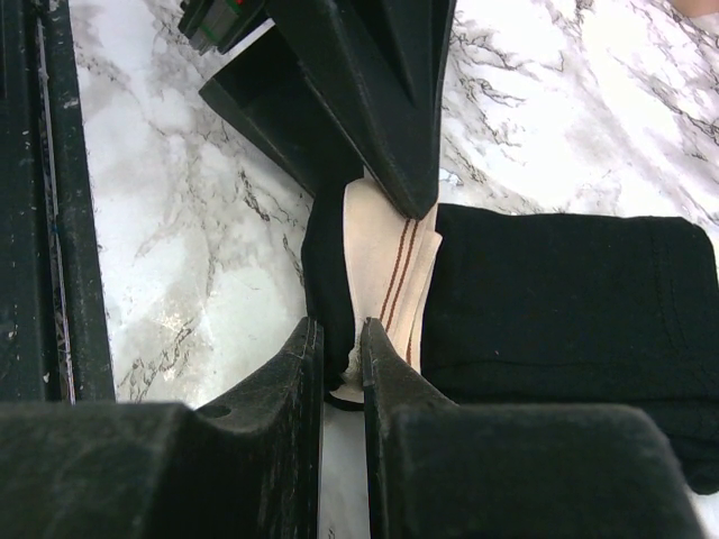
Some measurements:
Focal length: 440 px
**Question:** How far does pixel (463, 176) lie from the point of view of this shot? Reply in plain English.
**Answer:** Roughly 20.8 centimeters.

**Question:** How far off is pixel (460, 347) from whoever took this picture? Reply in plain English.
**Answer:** About 15.9 centimeters from the camera.

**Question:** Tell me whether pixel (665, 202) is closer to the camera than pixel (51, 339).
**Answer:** no

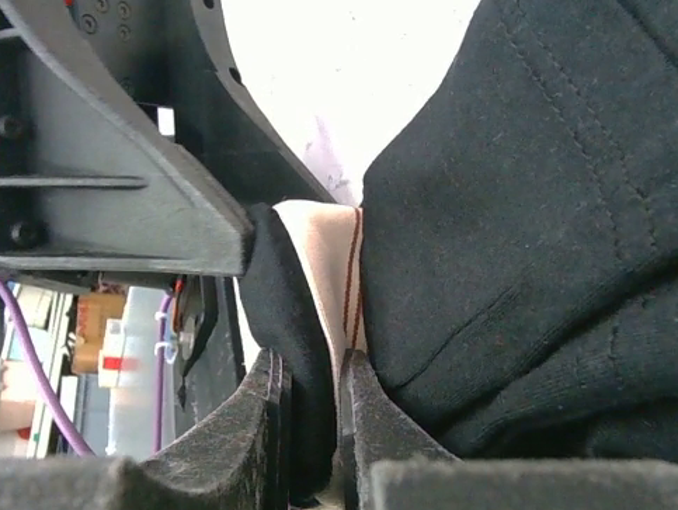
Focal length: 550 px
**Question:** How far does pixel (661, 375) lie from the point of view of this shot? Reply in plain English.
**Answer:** Roughly 7.3 centimeters.

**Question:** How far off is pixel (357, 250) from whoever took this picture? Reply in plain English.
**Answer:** About 15.7 centimeters from the camera.

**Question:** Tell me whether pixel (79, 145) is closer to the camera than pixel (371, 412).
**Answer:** no

